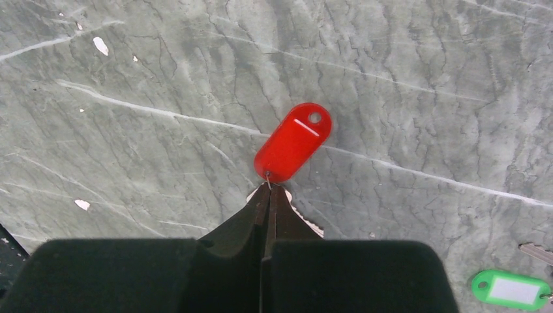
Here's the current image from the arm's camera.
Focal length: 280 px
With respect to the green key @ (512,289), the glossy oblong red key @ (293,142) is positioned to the left in the frame.
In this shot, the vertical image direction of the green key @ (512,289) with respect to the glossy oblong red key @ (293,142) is down.
